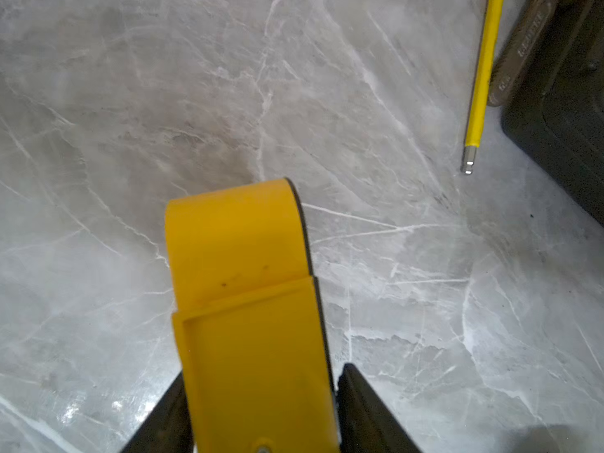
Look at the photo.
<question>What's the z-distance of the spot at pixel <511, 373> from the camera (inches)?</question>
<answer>9.6 in.</answer>
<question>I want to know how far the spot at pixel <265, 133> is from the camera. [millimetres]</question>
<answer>181 mm.</answer>
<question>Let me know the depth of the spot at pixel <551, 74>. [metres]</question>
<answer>0.212 m.</answer>
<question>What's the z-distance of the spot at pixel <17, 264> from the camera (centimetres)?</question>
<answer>13.6 cm.</answer>
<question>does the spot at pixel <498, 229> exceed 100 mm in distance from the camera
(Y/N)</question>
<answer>Y.</answer>
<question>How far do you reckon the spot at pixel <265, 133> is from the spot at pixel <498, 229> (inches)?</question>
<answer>7.7 in.</answer>
